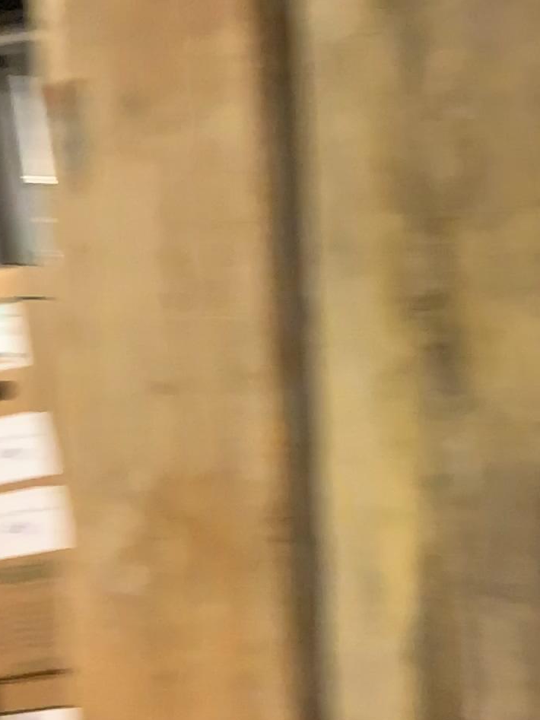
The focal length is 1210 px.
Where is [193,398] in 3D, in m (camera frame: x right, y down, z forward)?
(-0.08, 0.04, 1.20)

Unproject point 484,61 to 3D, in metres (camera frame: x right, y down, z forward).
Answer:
(0.19, -0.26, 1.07)

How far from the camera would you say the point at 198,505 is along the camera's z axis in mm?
1200

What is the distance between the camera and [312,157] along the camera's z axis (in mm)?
1119

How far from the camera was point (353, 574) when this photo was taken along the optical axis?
1058 mm

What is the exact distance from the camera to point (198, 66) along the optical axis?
3.99ft

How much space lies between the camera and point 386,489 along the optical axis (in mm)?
1057

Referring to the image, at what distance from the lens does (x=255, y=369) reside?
1.15 metres

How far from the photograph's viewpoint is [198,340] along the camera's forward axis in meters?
1.20

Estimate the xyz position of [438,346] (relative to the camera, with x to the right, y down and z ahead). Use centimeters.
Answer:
(15, -1, 105)

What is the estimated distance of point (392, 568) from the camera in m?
1.05

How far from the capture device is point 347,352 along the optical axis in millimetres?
1073
